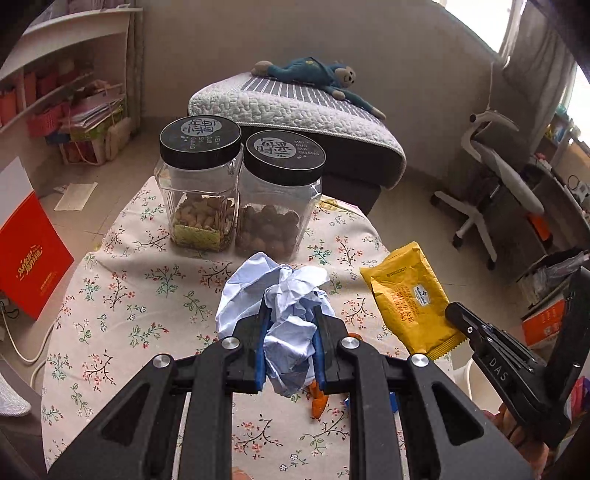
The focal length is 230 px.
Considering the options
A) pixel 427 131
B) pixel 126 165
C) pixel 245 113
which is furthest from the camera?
pixel 427 131

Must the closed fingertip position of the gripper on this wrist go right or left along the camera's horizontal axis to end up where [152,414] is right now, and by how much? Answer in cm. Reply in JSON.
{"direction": "left", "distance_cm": 3.7}

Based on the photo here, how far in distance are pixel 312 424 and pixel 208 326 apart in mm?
169

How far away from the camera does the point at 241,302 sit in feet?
0.39

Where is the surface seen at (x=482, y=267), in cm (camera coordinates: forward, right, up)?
(90.6, 104.1, -12.6)

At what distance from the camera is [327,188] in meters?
0.60

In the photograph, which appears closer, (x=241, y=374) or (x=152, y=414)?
(x=152, y=414)

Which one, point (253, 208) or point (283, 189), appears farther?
point (253, 208)

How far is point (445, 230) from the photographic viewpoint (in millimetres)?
1005

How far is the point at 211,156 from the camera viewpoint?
0.20m

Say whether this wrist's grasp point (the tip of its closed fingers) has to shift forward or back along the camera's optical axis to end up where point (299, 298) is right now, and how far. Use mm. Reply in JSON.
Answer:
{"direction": "back", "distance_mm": 35}

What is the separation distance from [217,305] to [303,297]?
20.1 cm

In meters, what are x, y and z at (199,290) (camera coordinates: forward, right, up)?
(0.273, -0.118, -0.059)

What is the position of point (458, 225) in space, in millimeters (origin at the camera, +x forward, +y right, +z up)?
(1089, 1009, 117)

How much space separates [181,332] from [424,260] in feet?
0.94

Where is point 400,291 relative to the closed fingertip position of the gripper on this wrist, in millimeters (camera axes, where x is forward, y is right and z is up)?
(84, 115, -14)

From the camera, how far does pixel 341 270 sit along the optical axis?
0.33 meters

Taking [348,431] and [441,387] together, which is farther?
[348,431]

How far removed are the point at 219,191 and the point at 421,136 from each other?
4.165ft

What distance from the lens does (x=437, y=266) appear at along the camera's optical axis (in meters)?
0.81

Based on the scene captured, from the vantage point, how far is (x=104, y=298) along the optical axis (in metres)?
0.22

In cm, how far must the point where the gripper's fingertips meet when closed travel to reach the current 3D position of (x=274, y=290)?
3.3

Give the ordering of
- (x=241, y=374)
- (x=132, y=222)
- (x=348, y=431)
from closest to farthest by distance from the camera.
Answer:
(x=241, y=374)
(x=348, y=431)
(x=132, y=222)

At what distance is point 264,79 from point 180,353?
76.5 centimetres

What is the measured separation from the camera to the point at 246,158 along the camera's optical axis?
223 millimetres

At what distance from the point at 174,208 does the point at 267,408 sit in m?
0.26

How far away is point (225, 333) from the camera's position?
4.51 inches
